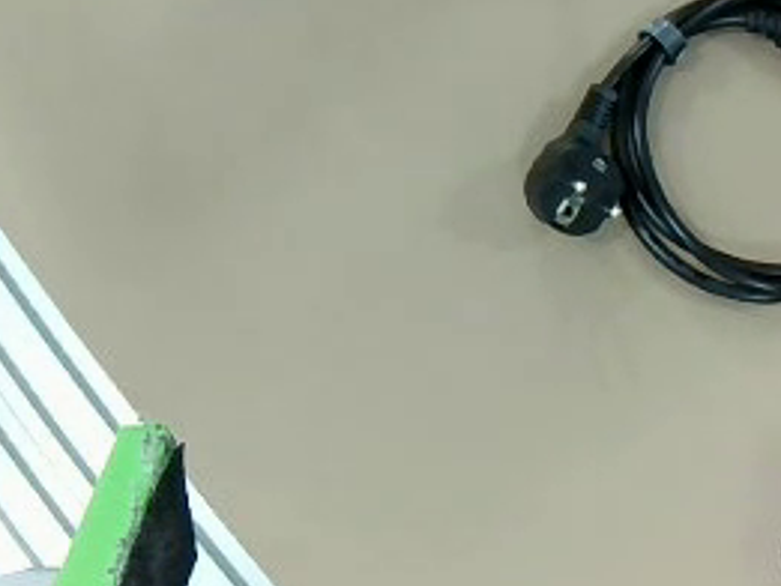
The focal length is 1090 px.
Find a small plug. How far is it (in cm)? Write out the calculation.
Position in the image: (576, 186)
Edges: (534, 161), (614, 161)
Size in the image = 614 − 534 = 80 px
Actual size ≈ 3.3 cm
Distance = focal length × actual size ÷ size in the image = 1090 × 3.3 ÷ 80 = 45.0 cm
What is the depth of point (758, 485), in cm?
43.6
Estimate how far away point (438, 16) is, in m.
0.49
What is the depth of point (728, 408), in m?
0.44
